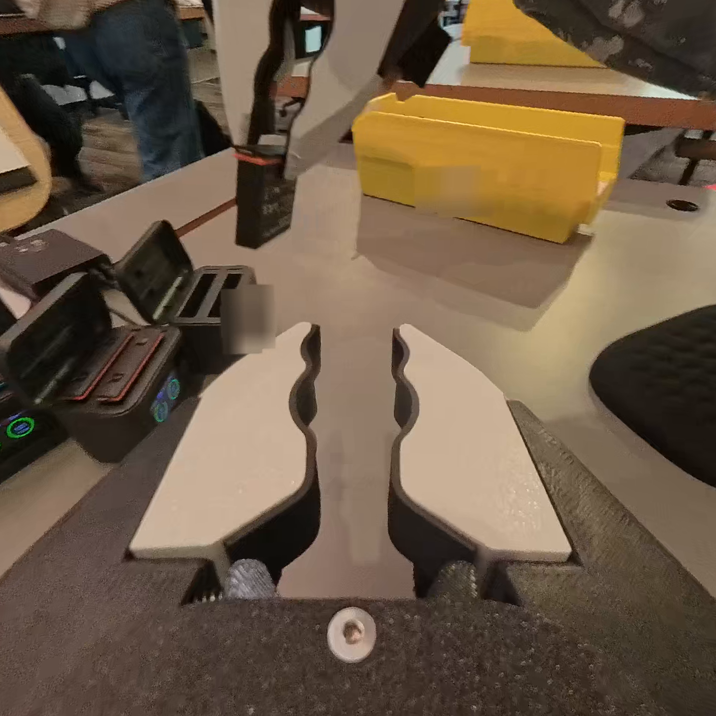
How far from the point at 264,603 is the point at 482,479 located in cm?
4.3

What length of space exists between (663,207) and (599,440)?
41.1 cm

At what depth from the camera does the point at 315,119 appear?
16.2 centimetres

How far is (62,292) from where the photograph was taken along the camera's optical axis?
0.215 m

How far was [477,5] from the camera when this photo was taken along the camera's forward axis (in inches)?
27.46

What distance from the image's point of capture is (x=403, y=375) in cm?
10.2

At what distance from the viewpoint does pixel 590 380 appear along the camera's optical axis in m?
0.284

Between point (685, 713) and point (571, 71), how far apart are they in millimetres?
856

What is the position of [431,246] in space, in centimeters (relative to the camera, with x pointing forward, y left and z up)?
(43.6, -8.0, 12.1)

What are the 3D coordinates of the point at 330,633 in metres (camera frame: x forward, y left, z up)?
(0.049, 0.003, -0.034)

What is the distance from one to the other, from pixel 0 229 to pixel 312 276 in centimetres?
23.6

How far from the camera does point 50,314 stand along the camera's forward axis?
21.2 cm

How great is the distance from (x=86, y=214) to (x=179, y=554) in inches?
23.39

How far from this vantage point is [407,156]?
18.35 inches

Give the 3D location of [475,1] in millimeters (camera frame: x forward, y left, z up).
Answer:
(696, -203, 618)

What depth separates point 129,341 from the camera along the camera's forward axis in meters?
0.245

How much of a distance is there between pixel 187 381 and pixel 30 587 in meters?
0.221

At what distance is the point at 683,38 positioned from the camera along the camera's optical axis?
21.6 cm
